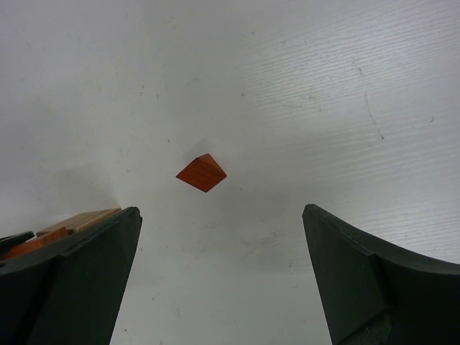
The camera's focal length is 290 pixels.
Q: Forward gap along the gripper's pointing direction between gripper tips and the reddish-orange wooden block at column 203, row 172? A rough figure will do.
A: 9 cm more.
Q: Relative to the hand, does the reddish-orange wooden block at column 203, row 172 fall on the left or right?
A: Left, judging by the image.
